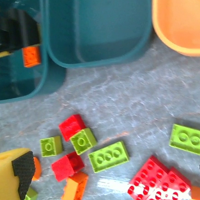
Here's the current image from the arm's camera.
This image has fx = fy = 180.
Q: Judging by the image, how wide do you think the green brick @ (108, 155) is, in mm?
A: Around 33 millimeters, I'd say.
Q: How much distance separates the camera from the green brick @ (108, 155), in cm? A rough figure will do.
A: Its depth is about 29 centimeters.
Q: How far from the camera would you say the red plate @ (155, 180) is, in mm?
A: It's about 248 millimeters away.
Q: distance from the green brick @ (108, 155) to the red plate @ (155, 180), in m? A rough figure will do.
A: It's about 0.08 meters.
